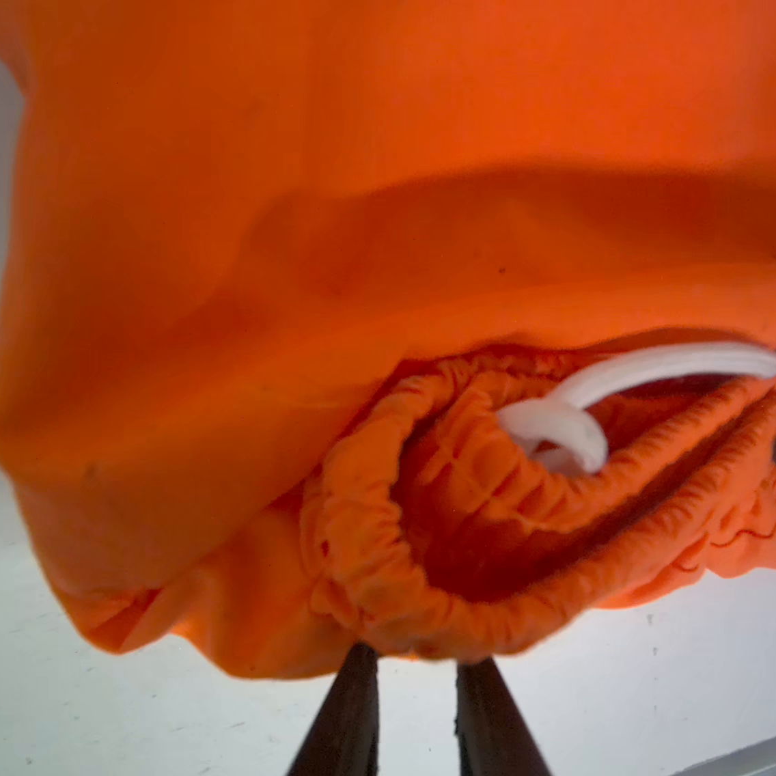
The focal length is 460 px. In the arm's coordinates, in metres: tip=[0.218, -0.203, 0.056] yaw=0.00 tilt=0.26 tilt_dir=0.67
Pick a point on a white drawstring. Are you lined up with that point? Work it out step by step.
White drawstring: pixel (755, 360)
Where the gripper would land: (394, 540)
Error right in the picture ~ 0.079 m
Error up in the picture ~ 0.054 m
Picture right, in the arm's axes = (cos(yaw), sin(yaw)) = (cos(0.00), sin(0.00)) = (1.000, 0.000)
Picture up, in the arm's axes = (-sin(yaw), cos(yaw)) = (0.000, 1.000)
Move = error right * picture right + error up * picture up = 0.079 * (1.000, 0.000) + 0.054 * (0.000, 1.000) = (0.079, 0.054) m
Target = tip + move = (0.218, -0.203) + (0.079, 0.054) = (0.297, -0.149) m
Distance to move = sqrt(0.079**2 + 0.054**2) = 0.096 m
Lined up (within 0.02 m)? 0.096 >= 0.02, so no
